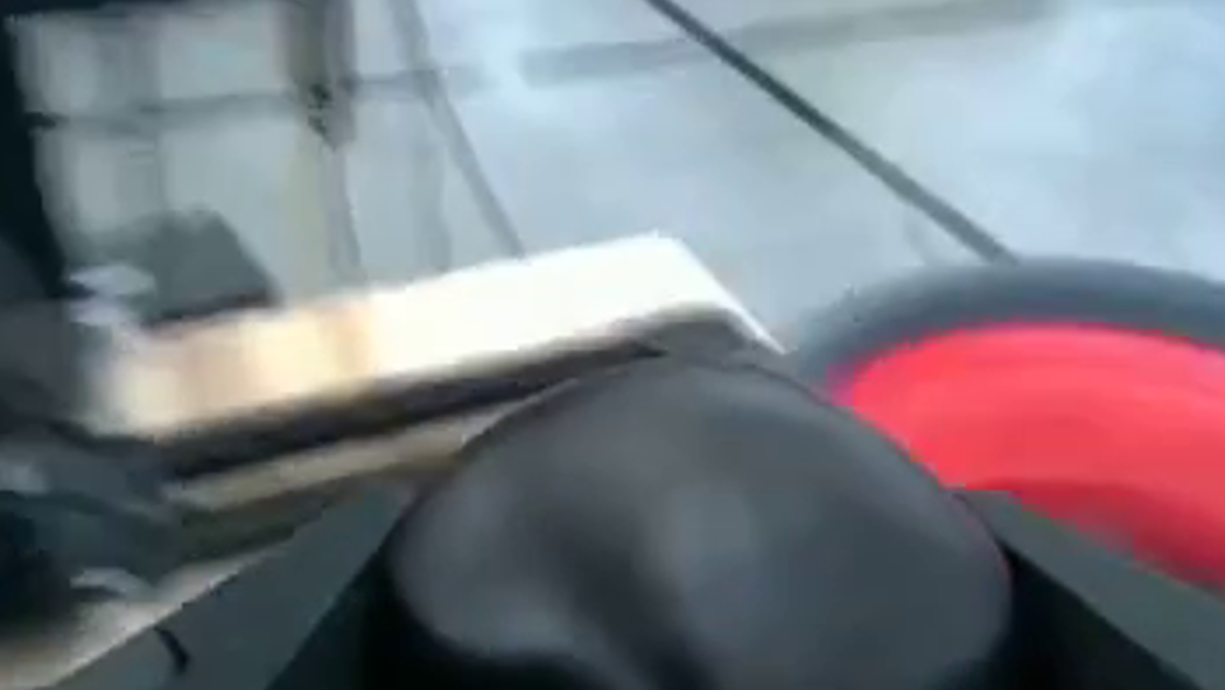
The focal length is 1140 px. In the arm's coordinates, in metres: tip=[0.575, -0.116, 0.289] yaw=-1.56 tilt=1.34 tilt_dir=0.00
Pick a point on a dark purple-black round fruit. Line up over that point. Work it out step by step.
Dark purple-black round fruit: pixel (698, 639)
Where the gripper would land: (683, 537)
Error right in the picture ≈ -0.002 m
Error up in the picture ≈ -0.026 m
Picture right, in the arm's axes = (cos(yaw), sin(yaw)) = (cos(-1.56), sin(-1.56)) = (0.011, -1.000)
Picture up, in the arm's axes = (-sin(yaw), cos(yaw)) = (1.000, 0.011)
Move = error right × picture right + error up × picture up = -0.002 × (0.011, -1.000) + (-0.026) × (1.000, 0.011) = (-0.026, 0.002) m
Target = tip + move = (0.575, -0.116) + (-0.026, 0.002) = (0.549, -0.114) m
Length of the move = √((-0.026)² + 0.002²) = 0.026 m
Lined up to begin with (within 0.02 m)? 0.026 ≥ 0.02, so no
